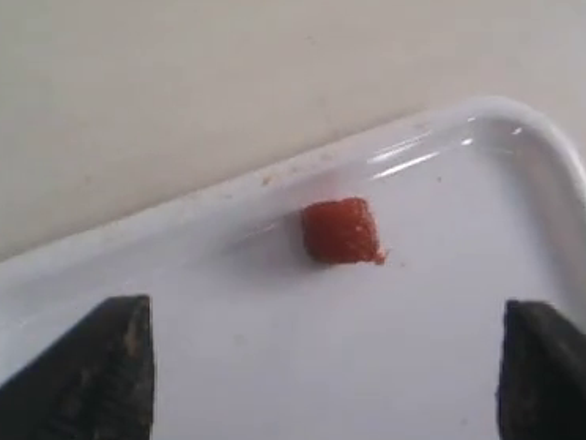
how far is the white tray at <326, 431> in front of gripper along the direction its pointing That'd be 7.6 centimetres.
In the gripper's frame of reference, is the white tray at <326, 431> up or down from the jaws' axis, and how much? Go 7.9 centimetres down.
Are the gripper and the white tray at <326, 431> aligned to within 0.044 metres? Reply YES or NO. NO.
